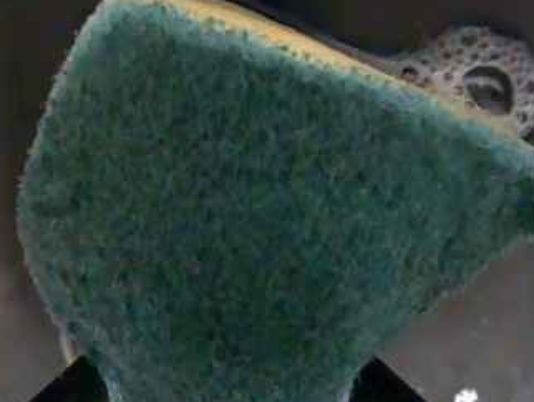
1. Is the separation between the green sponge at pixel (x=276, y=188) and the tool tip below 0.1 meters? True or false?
true
